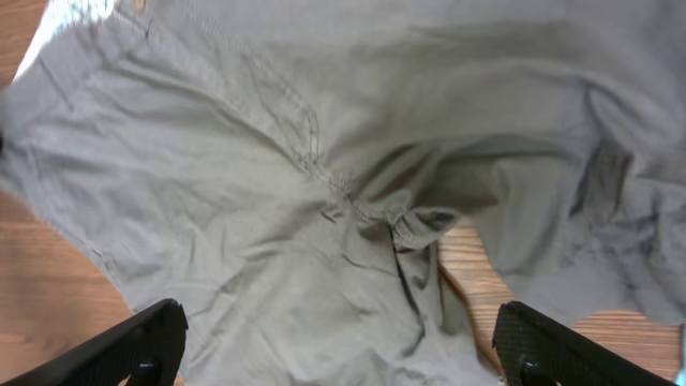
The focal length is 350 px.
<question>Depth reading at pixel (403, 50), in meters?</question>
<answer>0.241</answer>
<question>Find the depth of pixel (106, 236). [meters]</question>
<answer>0.363</answer>
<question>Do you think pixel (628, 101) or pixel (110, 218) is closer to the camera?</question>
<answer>pixel (628, 101)</answer>
